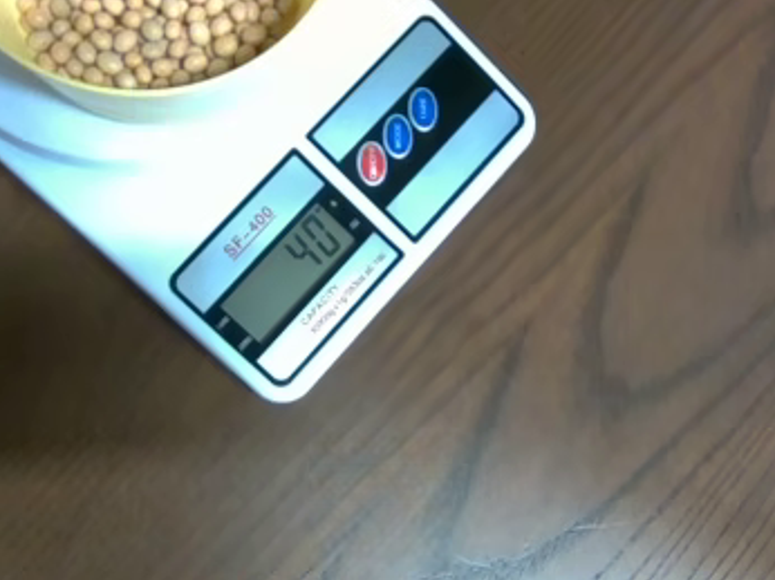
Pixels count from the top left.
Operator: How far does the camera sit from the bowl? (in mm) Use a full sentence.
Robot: In this image, the depth of the bowl is roughly 228 mm.
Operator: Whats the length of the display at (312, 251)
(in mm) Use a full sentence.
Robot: The span of the display at (312, 251) along its longest direction is 51 mm.
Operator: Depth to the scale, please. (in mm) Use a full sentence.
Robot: Measured from the camera, the scale is 260 mm away.
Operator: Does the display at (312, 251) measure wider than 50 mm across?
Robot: No.
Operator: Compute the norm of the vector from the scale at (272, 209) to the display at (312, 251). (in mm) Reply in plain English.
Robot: Straight-line distance, the scale at (272, 209) to the display at (312, 251): 21 mm.
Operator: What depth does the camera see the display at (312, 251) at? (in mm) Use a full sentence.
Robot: The display at (312, 251) has a depth from the camera of 262 mm.
